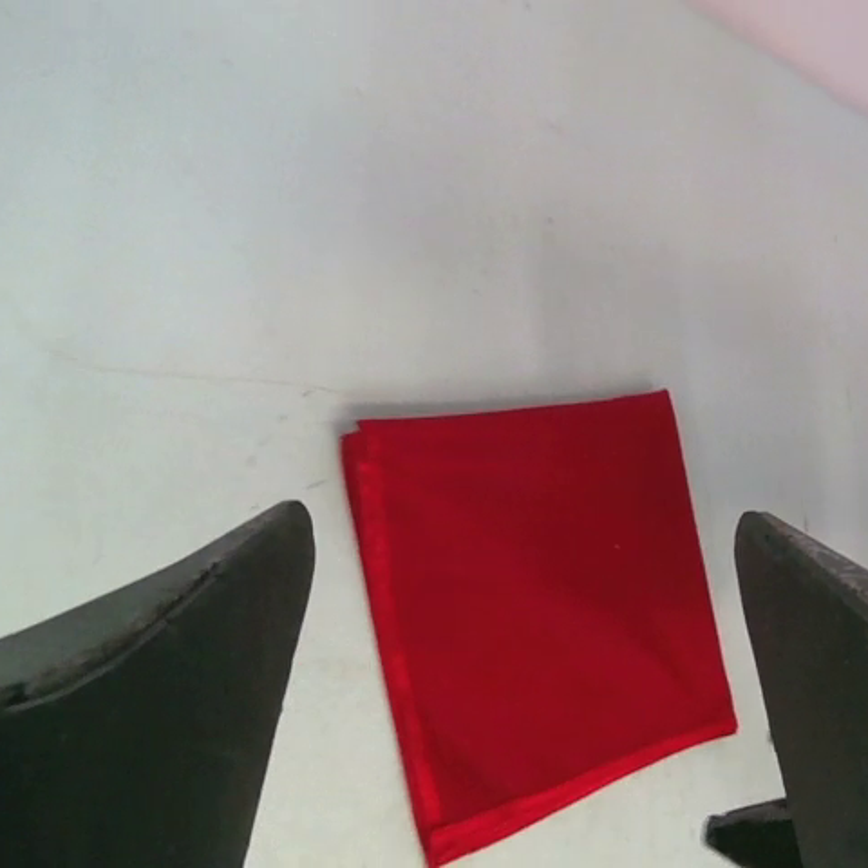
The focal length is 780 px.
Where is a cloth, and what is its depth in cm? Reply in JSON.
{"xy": [556, 679], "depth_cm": 46.6}
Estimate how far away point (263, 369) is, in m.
0.40
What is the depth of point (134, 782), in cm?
8.3
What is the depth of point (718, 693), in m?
0.54
